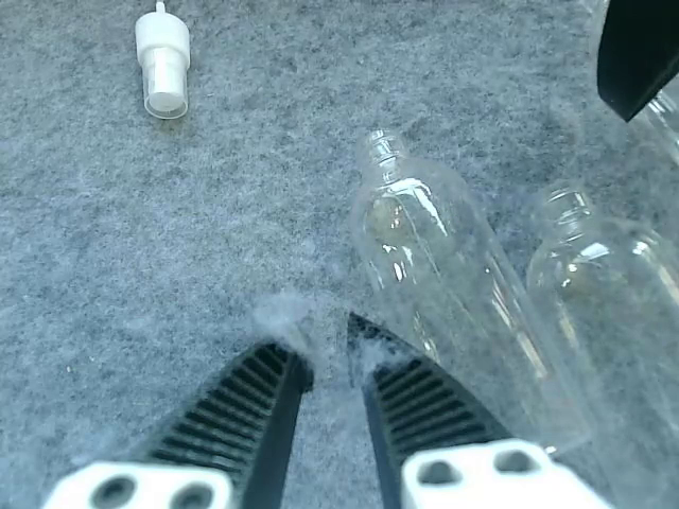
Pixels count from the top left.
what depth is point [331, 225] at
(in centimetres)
approx. 18.4cm
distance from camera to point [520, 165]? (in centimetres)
approx. 18.6cm
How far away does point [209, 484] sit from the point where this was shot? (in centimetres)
approx. 6.5cm
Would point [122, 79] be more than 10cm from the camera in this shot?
yes
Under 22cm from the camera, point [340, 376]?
yes
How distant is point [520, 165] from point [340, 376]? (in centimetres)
approx. 10.6cm
